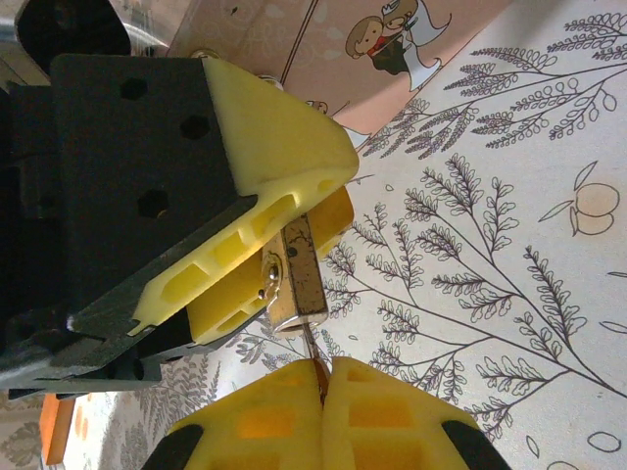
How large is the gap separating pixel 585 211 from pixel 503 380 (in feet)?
0.167

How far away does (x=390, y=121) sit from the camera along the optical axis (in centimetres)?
15.5

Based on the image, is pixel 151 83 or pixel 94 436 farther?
pixel 94 436

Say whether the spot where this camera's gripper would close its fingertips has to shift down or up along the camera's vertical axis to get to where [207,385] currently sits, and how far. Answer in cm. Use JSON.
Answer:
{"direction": "down", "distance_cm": 5.8}

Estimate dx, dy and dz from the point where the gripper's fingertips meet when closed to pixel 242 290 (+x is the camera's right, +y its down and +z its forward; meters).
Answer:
(-0.023, -0.019, 0.019)

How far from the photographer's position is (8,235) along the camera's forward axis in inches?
2.95

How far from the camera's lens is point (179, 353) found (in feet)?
0.379

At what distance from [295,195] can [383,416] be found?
0.157 feet

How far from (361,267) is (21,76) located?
5.02 inches

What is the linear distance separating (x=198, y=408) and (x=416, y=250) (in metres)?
0.183

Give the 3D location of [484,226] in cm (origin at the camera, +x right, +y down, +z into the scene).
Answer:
(5.2, -0.2, 11.8)

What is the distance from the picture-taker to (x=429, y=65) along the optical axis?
0.473 ft

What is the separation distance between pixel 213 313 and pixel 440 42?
124 mm

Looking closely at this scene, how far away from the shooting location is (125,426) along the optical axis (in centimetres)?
33.5

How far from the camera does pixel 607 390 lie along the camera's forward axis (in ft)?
0.290

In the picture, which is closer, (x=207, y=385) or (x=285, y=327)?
(x=285, y=327)

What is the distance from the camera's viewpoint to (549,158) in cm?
10.7

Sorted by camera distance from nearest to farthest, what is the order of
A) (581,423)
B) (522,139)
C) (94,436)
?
(581,423)
(522,139)
(94,436)

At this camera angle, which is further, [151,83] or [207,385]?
[207,385]

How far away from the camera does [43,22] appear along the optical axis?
0.111 meters

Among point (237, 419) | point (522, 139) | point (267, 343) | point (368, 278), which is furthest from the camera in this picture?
point (267, 343)

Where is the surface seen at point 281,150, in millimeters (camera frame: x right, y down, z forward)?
(-7, -17, 78)

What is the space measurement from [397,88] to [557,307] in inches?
3.93

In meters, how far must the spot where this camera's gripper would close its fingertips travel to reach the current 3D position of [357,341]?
0.058

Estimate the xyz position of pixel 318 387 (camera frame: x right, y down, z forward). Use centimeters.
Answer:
(0.0, 3.0, 7.6)

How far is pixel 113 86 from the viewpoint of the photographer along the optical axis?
7.8cm

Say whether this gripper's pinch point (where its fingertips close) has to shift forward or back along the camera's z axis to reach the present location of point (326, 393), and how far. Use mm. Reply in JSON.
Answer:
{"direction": "back", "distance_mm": 20}
